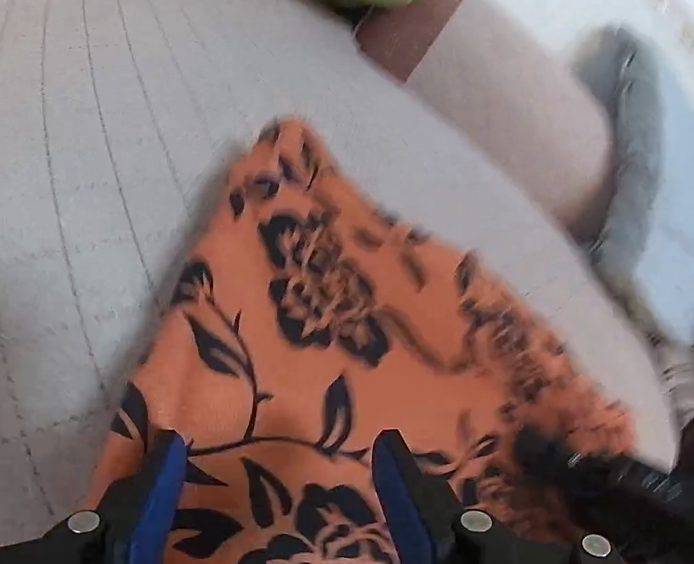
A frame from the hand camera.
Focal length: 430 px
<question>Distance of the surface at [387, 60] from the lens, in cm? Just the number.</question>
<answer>61.7</answer>
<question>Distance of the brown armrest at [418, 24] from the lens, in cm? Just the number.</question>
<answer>58.7</answer>
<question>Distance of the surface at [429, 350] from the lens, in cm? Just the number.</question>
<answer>22.7</answer>
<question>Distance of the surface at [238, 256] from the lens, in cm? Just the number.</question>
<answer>17.7</answer>
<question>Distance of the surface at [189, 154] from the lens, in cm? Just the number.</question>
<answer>21.7</answer>
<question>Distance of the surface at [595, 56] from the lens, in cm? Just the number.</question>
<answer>77.3</answer>
